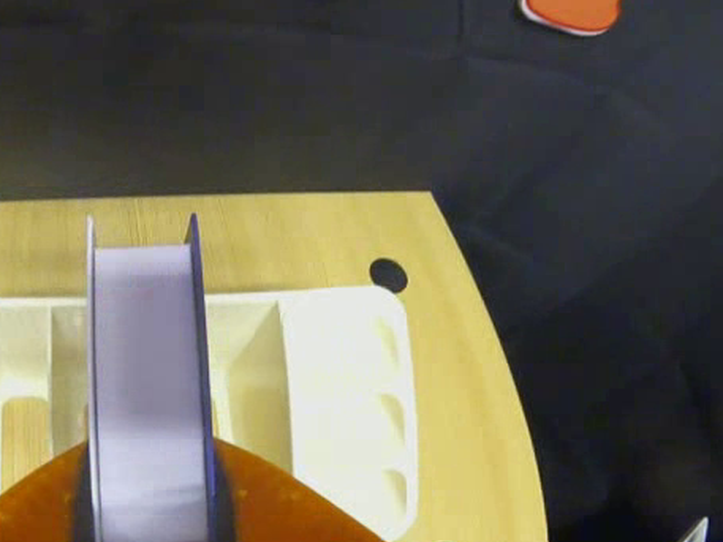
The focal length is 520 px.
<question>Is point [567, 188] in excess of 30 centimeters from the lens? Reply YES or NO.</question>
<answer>YES.</answer>
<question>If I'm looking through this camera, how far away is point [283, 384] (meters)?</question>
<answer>0.349 meters, roughly.</answer>
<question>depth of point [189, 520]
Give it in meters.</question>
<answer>Somewhere near 0.109 meters.</answer>
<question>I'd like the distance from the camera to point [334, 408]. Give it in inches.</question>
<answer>Roughly 14.0 inches.</answer>
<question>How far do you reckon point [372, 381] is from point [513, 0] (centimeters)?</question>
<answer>It's about 36.3 centimeters.</answer>
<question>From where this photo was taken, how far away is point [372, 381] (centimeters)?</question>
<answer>It's roughly 37.5 centimeters from the lens.</answer>
